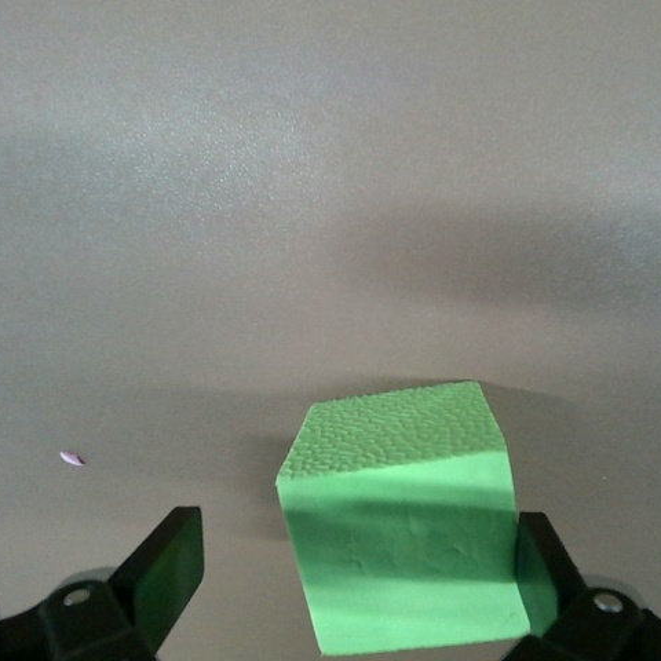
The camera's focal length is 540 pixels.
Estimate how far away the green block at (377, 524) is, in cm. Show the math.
Real size ≈ 6.0 cm
Opposite edges: (291, 537), (513, 506)
Size in pixels = √((513 − 291)² + (537 − 506)²) = 224 px
Depth = focal length × real size ÷ size in pixels = 540 × 6.0 ÷ 224 = 14.5 cm
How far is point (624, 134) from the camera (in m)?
0.172
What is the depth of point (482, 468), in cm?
13.7
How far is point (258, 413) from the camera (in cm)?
19.9
